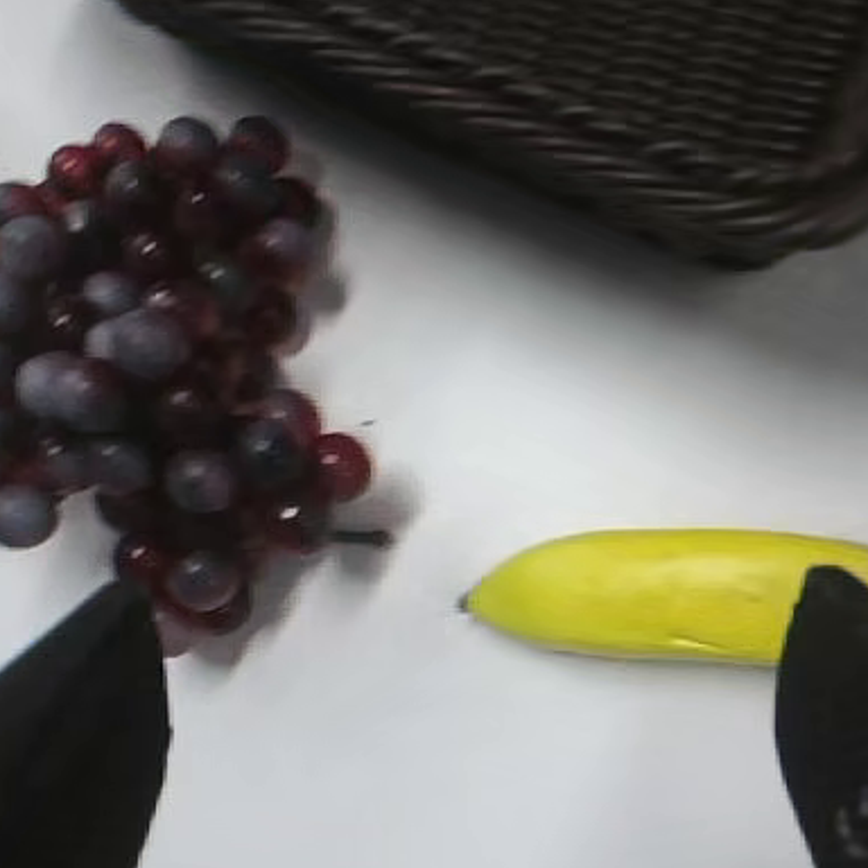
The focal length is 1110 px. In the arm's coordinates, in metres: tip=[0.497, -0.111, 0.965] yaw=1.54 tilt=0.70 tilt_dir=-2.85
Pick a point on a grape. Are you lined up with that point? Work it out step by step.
Grape: at (132, 365)
Going straight down, the gripper lands at: (640, 686)
Gap right in the image ≈ -0.109 m
Gap up in the image ≈ 0.076 m
Image right, in the arm's axes = (cos(yaw), sin(yaw)) = (cos(1.54), sin(1.54)) = (0.031, 1.000)
Image up, in the arm's axes = (-sin(yaw), cos(yaw)) = (-1.000, 0.031)
Move = gap right × image right + gap up × image up = -0.109 × (0.031, 1.000) + 0.076 × (-1.000, 0.031) = (-0.079, -0.107) m
Goal = tip + move = (0.497, -0.111) + (-0.079, -0.107) = (0.418, -0.218) m
Distance to move = √((-0.079)² + (-0.107)²) = 0.133 m
Lined up (within 0.02 m)? 0.133 ≥ 0.02, so no
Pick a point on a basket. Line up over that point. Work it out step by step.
Basket: at (663, 73)
Going straight down, the gripper lands at: (640, 686)
Gap right in the image ≈ 0.016 m
Gap up in the image ≈ 0.168 m
Image right, in the arm's axes = (cos(yaw), sin(yaw)) = (cos(1.54), sin(1.54)) = (0.031, 1.000)
Image up, in the arm's axes = (-sin(yaw), cos(yaw)) = (-1.000, 0.031)
Move = gap right × image right + gap up × image up = 0.016 × (0.031, 1.000) + 0.168 × (-1.000, 0.031) = (-0.168, 0.021) m
Goal = tip + move = (0.497, -0.111) + (-0.168, 0.021) = (0.329, -0.090) m
Distance to move = √((-0.168)² + 0.021²) = 0.169 m
Lined up to begin with (within 0.02 m)? 0.169 ≥ 0.02, so no
